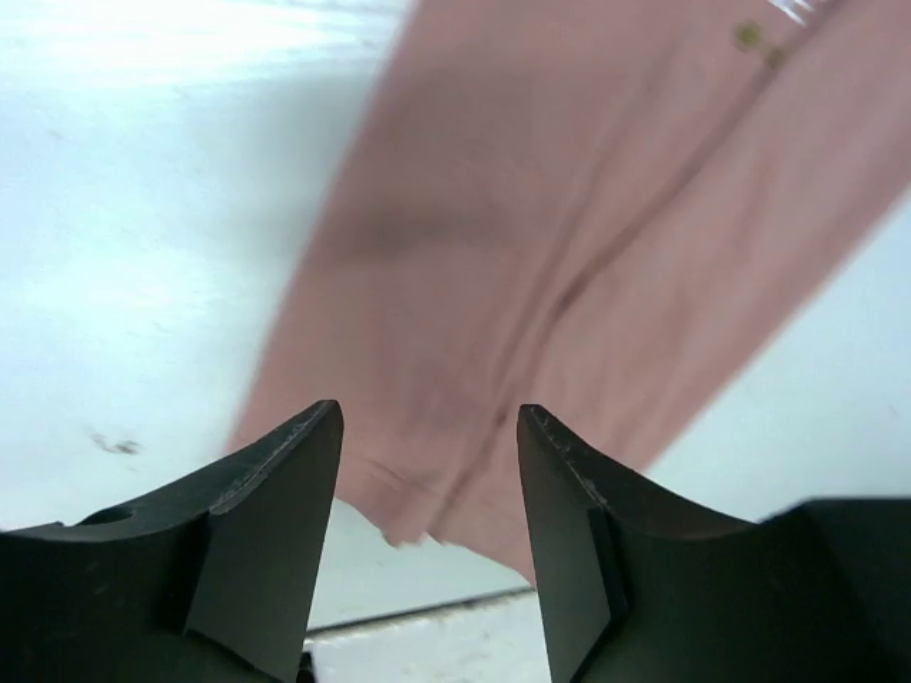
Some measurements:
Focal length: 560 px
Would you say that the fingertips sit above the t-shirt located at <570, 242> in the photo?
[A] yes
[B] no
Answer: [B]
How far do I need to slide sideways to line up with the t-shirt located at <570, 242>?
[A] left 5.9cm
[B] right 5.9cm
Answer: [B]
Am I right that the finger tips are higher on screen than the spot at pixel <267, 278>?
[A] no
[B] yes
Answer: [A]
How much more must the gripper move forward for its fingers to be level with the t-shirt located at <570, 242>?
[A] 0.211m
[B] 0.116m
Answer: [B]
